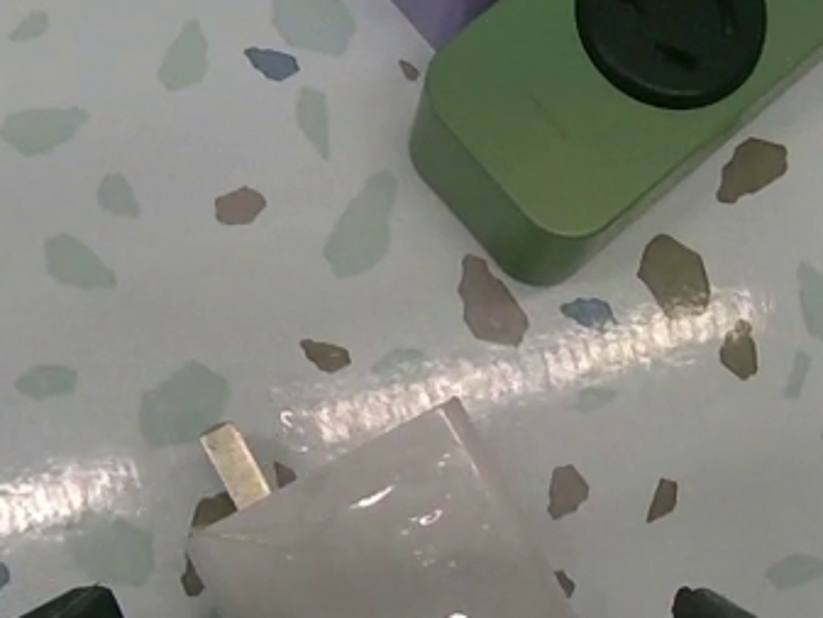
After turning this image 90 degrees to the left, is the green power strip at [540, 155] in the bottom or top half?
Top
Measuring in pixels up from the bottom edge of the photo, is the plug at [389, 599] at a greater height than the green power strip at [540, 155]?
No
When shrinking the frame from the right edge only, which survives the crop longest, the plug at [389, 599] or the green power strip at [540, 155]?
The plug
